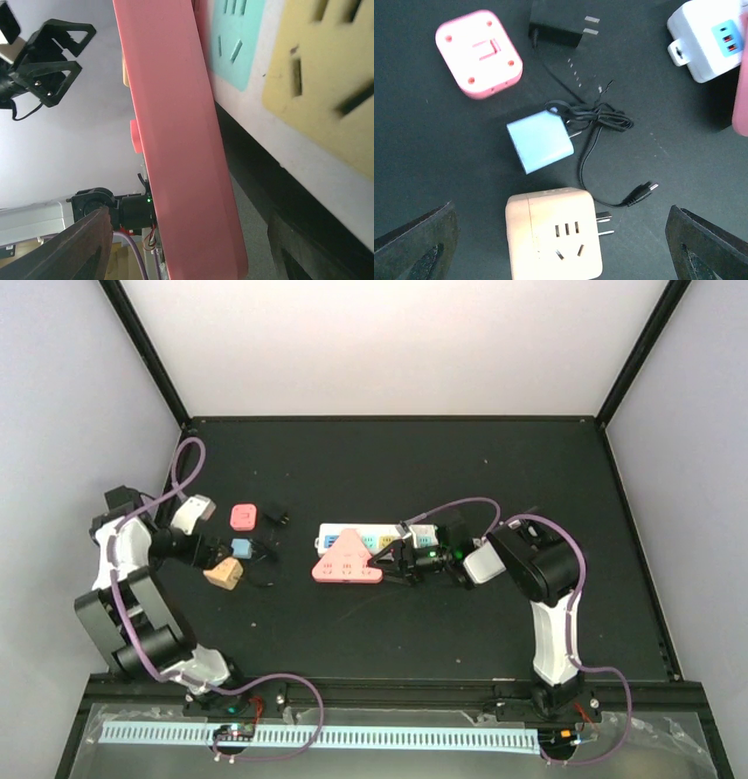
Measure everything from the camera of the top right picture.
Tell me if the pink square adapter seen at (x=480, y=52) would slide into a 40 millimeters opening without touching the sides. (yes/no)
No
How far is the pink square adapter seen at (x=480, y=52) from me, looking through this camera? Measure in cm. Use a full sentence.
The pink square adapter seen at (x=480, y=52) sits 19.1 centimeters from the camera.
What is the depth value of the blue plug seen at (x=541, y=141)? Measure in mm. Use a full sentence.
The z-distance from the camera to the blue plug seen at (x=541, y=141) is 179 millimeters.
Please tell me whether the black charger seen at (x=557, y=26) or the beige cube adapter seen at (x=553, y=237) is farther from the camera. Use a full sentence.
Between the beige cube adapter seen at (x=553, y=237) and the black charger seen at (x=557, y=26), the one that lies farther from the camera is the black charger.
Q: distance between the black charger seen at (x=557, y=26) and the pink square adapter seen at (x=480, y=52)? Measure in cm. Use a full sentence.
Going straight from the black charger seen at (x=557, y=26) to the pink square adapter seen at (x=480, y=52) covers 7.0 centimeters.
